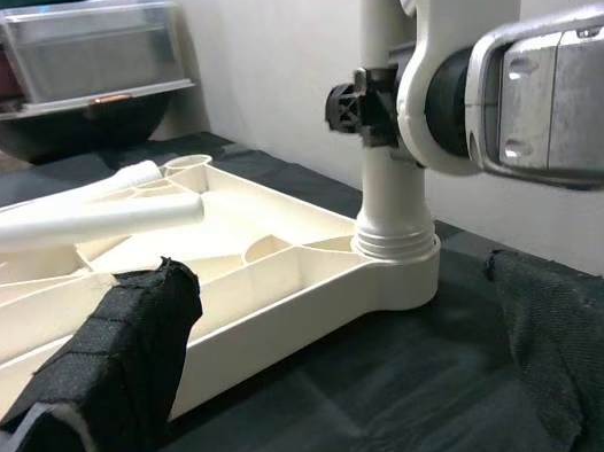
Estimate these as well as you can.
<question>I'm wondering how far the surface at (307, 150) is from the surface at (136, 285). [cm]</question>
<answer>About 54.7 cm</answer>
<question>What distance is the surface at (307, 150) from the camera at? [cm]</question>
<answer>About 61.9 cm</answer>
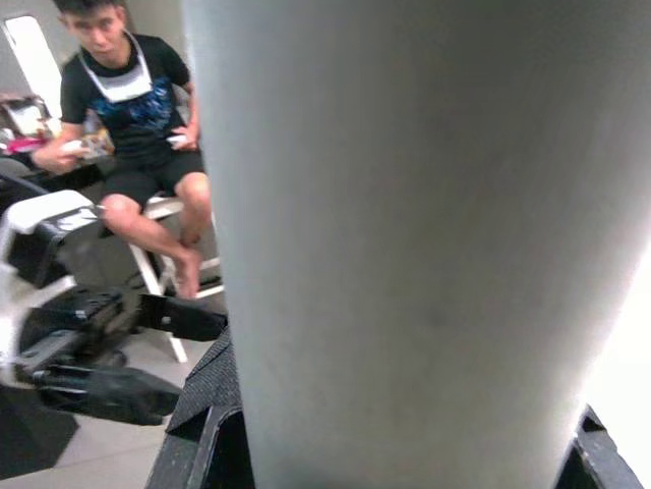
<question>I'm wondering how far the surface at (13, 250) is from the surface at (485, 422). [cm]</question>
<answer>About 24.2 cm</answer>
<question>What distance is the surface at (485, 422) from the camera at? [cm]</question>
<answer>About 5.3 cm</answer>
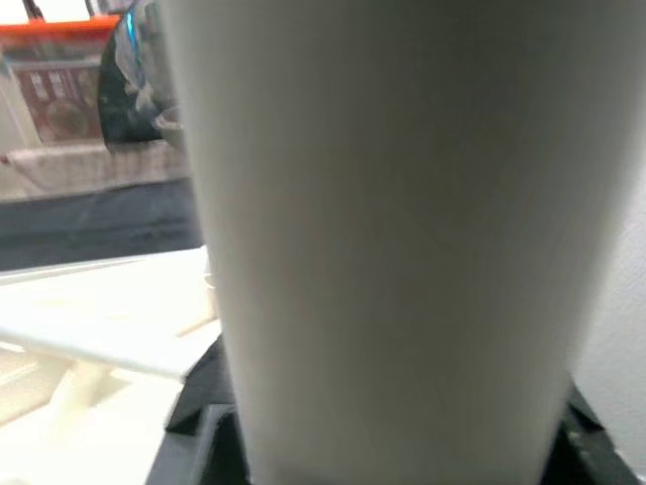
<question>I'm wondering how far the surface at (354, 158) is from the surface at (622, 183). [cm]</question>
<answer>About 3.2 cm</answer>
<question>What distance is the surface at (544, 106) from the camera at? [cm]</question>
<answer>About 4.1 cm</answer>
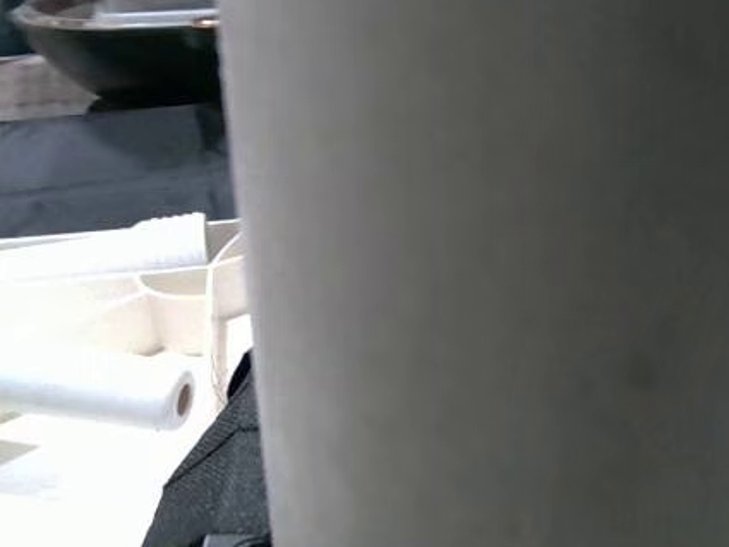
<question>I'm wondering how far the surface at (391, 186) is from the surface at (354, 443). [cm]</question>
<answer>About 2.2 cm</answer>
<question>What distance is the surface at (318, 201) from the camera at? [cm]</question>
<answer>About 4.9 cm</answer>
